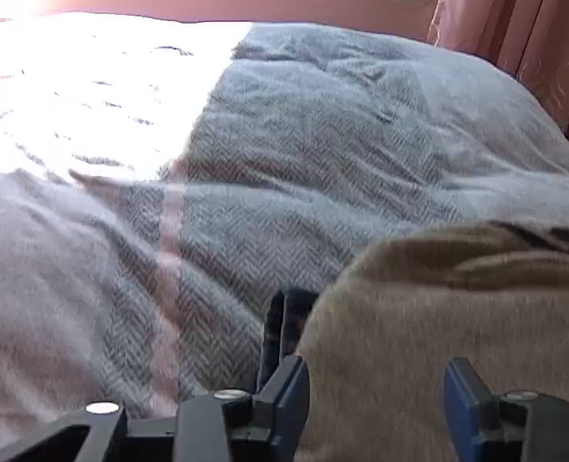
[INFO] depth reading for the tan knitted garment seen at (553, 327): 226 mm
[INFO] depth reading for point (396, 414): 192 mm
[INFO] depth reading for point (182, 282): 503 mm
